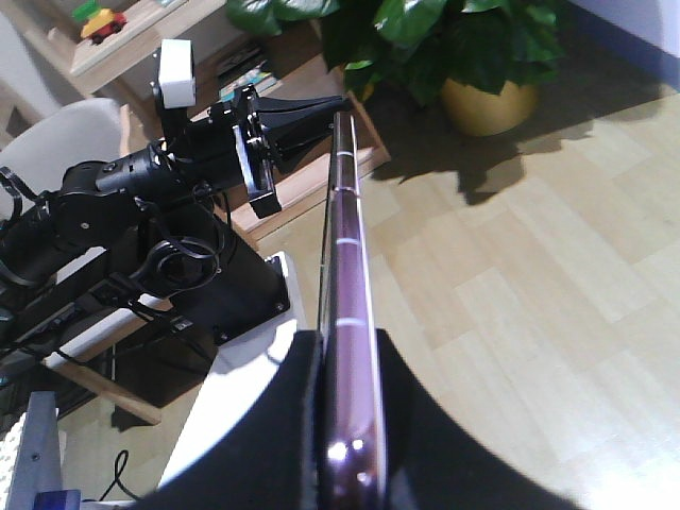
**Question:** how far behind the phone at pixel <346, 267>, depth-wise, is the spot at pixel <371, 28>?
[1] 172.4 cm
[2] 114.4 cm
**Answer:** 2

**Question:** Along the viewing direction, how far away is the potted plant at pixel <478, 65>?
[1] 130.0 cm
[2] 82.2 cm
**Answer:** 1

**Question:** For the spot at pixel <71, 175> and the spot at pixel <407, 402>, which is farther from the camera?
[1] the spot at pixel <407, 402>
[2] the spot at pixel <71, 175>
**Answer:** 2

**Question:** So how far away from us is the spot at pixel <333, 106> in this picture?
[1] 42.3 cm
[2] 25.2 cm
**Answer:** 1

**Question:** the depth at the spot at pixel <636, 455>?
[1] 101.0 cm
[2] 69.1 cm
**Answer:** 1

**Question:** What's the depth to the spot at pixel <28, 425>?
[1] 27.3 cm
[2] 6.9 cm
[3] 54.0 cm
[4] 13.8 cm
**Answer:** 3

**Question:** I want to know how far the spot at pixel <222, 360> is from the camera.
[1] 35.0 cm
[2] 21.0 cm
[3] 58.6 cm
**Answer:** 3

